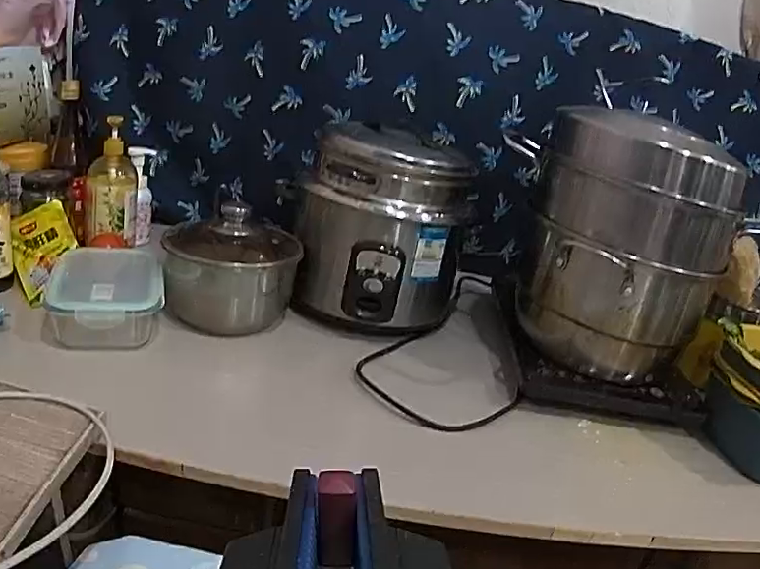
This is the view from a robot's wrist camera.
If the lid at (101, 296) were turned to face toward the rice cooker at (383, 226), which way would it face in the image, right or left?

right

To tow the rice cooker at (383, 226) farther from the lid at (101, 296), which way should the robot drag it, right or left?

right

